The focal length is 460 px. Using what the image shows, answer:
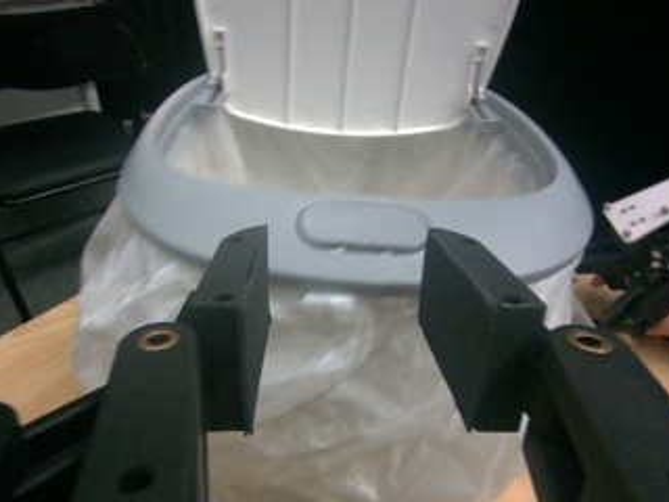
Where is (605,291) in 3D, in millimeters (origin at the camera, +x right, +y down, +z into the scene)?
(294, 44, 512)

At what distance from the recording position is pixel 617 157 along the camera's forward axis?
1.135 m

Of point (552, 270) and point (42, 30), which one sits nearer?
point (552, 270)

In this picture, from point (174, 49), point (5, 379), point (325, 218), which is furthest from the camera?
point (174, 49)

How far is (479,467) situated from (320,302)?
0.091 m

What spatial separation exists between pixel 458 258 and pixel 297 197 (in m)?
0.073

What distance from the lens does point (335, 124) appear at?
270 mm

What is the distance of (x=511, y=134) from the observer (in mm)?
234

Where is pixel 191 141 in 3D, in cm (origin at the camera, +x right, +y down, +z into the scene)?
(-7.8, -5.9, 24.1)

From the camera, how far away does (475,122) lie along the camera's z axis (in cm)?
25.1

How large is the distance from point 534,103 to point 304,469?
132.7 centimetres

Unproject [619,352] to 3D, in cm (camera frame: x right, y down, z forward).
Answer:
(4.3, 1.5, 7.0)

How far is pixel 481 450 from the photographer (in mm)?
165

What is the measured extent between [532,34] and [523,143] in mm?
1194

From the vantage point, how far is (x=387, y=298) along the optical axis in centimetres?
13.6

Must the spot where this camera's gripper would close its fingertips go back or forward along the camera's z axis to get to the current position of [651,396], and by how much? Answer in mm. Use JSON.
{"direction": "back", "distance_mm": 52}

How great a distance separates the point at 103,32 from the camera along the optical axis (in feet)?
2.827

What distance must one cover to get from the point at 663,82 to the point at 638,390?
1.217 metres

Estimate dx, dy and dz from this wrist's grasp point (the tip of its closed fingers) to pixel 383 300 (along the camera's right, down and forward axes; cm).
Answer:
(1.2, 0.7, 2.3)

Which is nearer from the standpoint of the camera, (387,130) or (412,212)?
(412,212)

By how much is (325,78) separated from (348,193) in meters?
0.089

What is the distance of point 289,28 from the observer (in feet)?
0.802

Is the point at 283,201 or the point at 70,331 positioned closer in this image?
the point at 283,201

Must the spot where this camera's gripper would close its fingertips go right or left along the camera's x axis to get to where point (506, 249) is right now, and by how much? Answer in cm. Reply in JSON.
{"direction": "right", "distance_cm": 5.2}

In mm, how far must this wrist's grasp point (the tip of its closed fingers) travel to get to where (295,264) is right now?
24

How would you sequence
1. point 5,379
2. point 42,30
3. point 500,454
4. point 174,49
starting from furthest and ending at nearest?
point 174,49, point 42,30, point 5,379, point 500,454

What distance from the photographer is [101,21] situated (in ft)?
2.767
